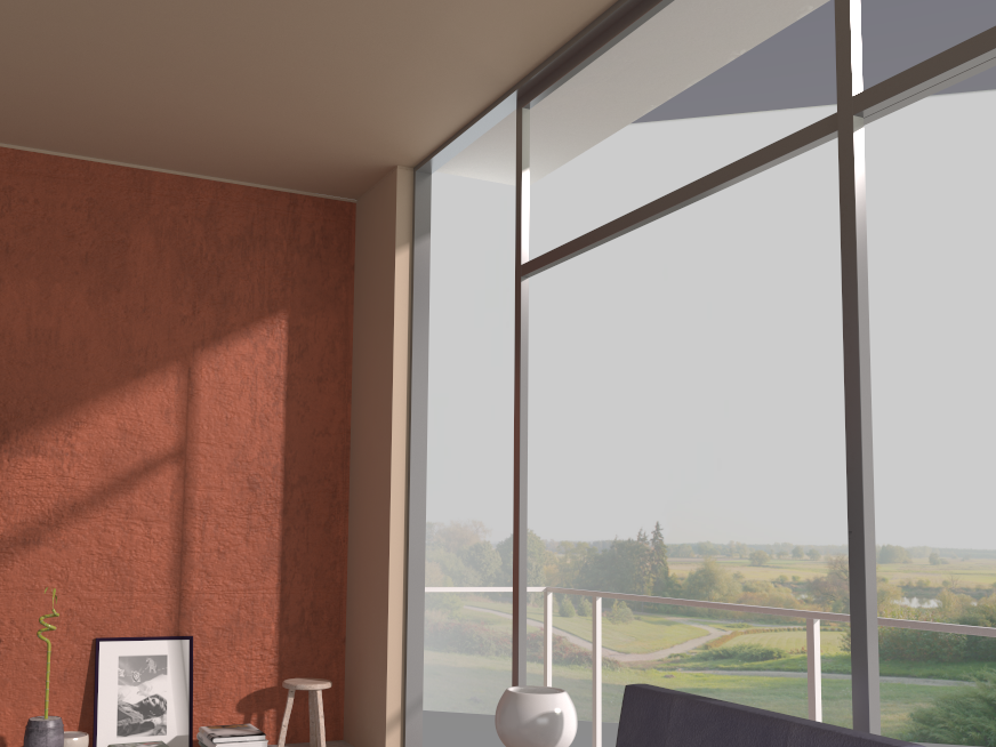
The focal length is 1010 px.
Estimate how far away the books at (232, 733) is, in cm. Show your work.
Edges: (198, 735), (263, 732)
Actual size: about 30.3 cm
Size in pixels = sqrt((263 - 198)^2 + (735 - 732)^2) = 65 px
Distance from the camera = focal length * actual size / size in pixels = 1010 * 30.3 / 65 = 470.8 cm
